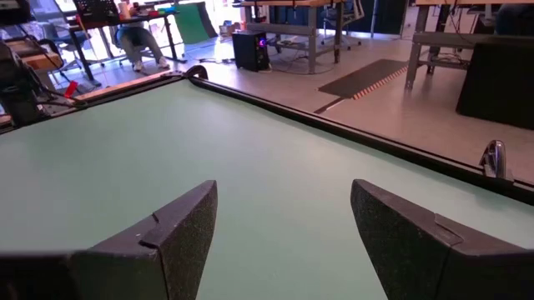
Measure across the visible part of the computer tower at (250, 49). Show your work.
True size ≈ 40.8 cm
Endpoints: (234, 52), (266, 48)
Size in the image = sqrt((266 - 234)^2 + (52 - 48)^2) = 32 px
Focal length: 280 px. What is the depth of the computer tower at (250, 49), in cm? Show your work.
Depth = focal length * true size / size in the image = 280 * 40.8 / 32 = 357.0 cm
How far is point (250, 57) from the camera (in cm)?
326.7
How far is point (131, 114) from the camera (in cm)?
62.5
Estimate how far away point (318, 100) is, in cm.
241.7
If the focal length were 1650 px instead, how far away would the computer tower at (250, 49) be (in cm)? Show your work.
Depth = focal length * true size / size in the image = 1650 * 40.8 / 32 = 2103.8 cm
